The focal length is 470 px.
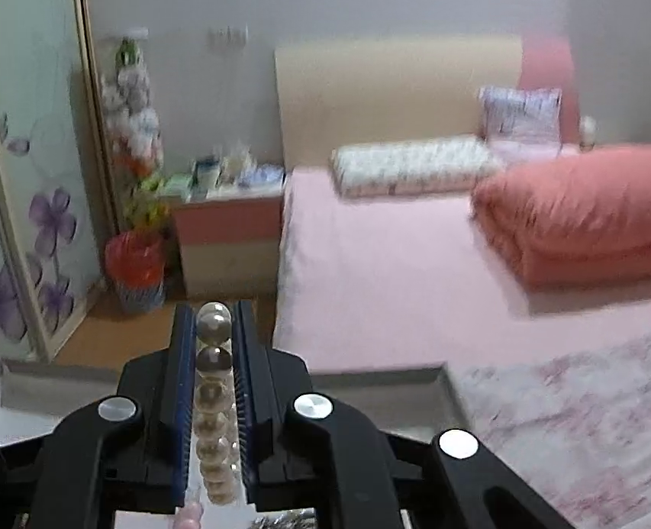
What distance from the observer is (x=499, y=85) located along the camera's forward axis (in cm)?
197.1

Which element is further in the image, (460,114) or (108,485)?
(460,114)

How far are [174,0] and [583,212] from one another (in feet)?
6.128

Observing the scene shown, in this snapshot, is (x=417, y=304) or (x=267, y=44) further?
(x=267, y=44)

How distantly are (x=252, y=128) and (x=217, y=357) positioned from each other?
2.083 meters

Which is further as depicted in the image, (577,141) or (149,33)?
(577,141)

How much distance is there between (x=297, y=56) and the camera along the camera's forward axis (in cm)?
191.0

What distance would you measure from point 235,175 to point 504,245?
1.209m

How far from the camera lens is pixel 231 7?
6.071 ft

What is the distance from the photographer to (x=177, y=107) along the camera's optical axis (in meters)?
2.010

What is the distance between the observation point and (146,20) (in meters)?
1.838

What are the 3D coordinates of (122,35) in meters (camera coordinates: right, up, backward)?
(-0.878, 1.022, -1.781)

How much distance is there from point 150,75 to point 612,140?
2.424 meters

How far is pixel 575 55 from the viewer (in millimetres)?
1996

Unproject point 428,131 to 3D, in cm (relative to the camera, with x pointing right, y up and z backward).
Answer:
(48.1, 57.5, -203.5)

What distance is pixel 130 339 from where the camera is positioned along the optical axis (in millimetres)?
1701

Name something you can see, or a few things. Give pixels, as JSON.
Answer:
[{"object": "pearl string", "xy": [214, 412]}]

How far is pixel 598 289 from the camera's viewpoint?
1.030 m
